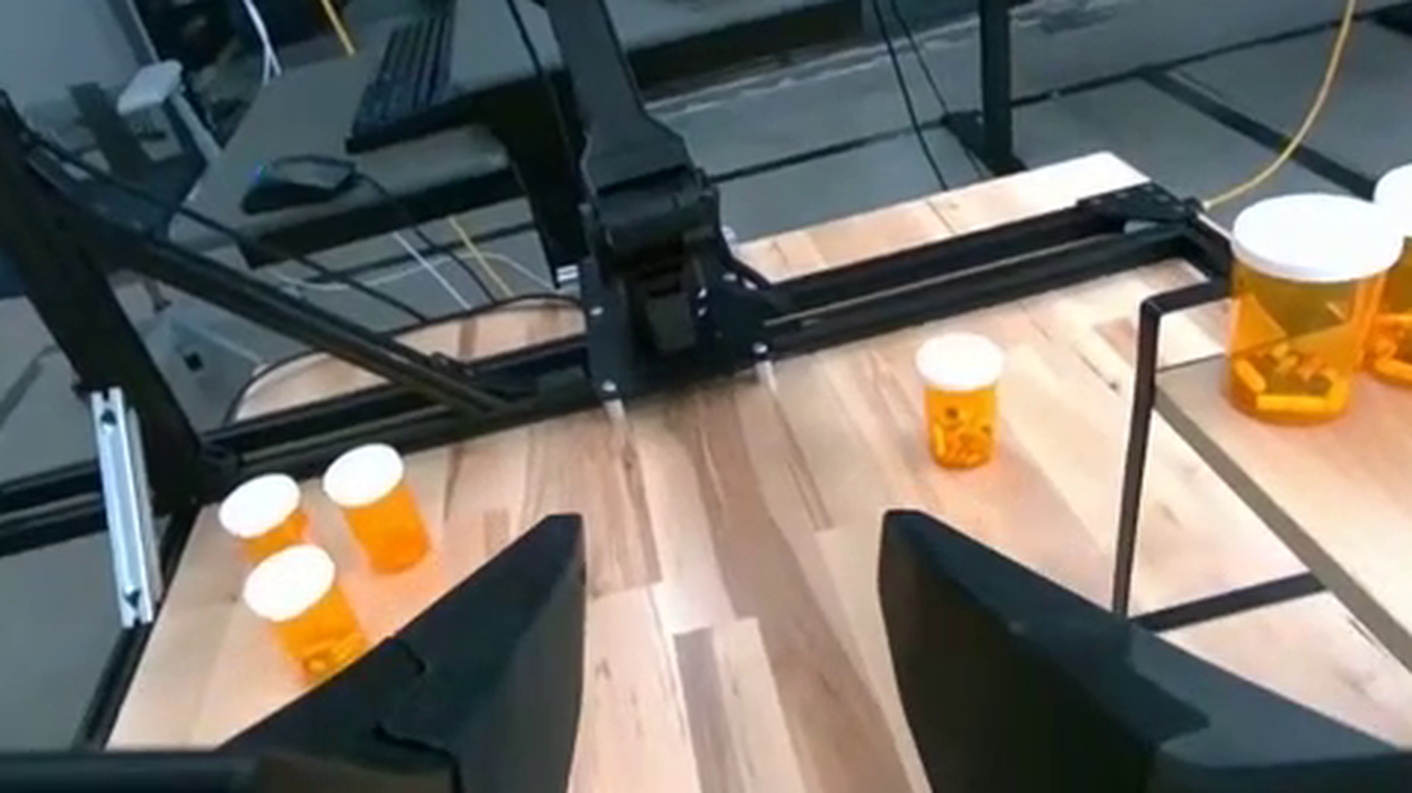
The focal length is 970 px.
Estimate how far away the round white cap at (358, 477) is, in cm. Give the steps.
Physical size ~ 4.6 cm
Endpoints: (327, 496), (398, 454)
Size in pixels = sqrt((398 - 327)**2 + (496 - 454)**2) = 82 px
Distance from the camera = focal length * physical size / size in pixels = 970 * 4.6 / 82 = 54.4 cm
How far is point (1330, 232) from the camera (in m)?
0.296
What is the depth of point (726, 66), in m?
0.927
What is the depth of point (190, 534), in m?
0.650
